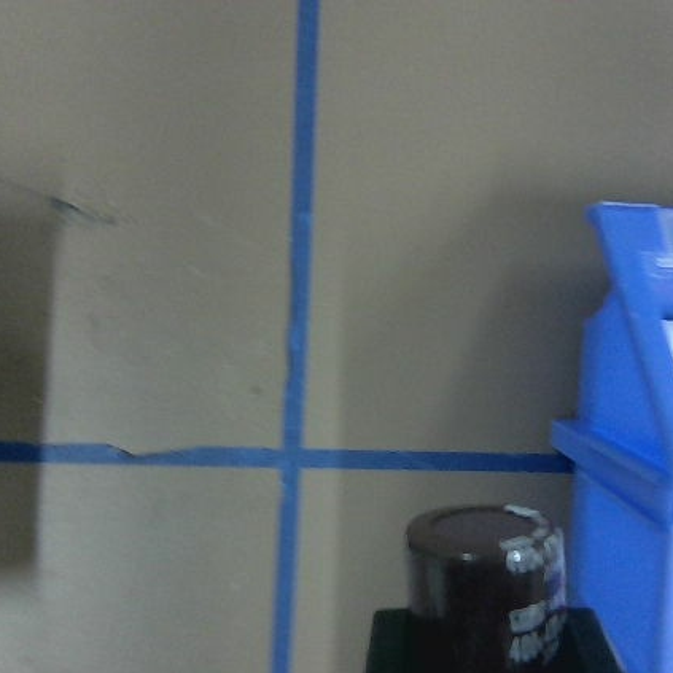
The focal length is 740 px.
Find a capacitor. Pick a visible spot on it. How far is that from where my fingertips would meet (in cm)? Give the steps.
Where the fingertips would meet: pixel (484, 653), depth ≈ 16.0 cm
Capacitor: pixel (486, 564), depth ≈ 12.9 cm
Forward = object depth - fingertip depth = 12.9 - 16.0 = -3.1 cm
Right of the fingertips ≈ -0.2 cm
Down from the fingertips ≈ -2.7 cm
Distance = √(forward² + right² + down²) = √((-3.1)² + (-0.2)² + (-2.7)²) = 4.1 cm
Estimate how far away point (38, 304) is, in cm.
33.4
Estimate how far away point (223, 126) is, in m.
0.337
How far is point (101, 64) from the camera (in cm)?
32.6
